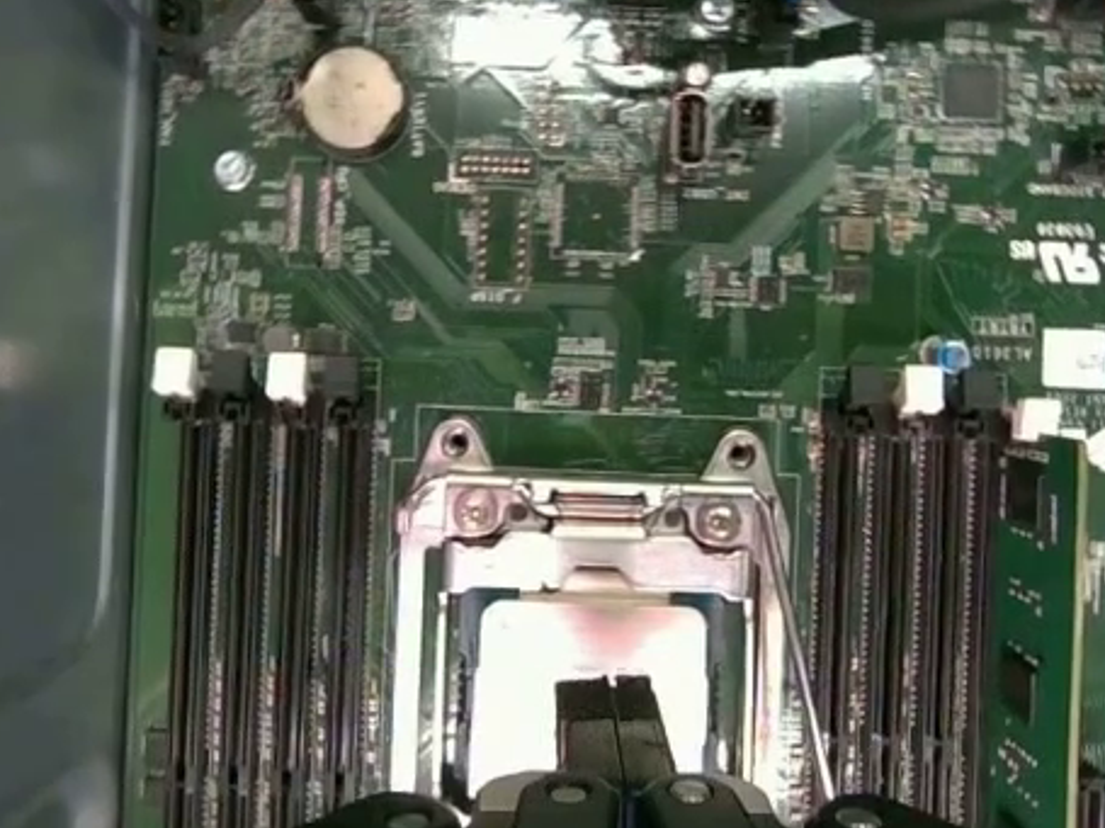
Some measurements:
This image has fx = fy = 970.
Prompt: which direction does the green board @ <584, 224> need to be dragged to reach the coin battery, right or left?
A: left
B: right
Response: A

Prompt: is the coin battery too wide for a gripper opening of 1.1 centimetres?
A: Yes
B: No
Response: A

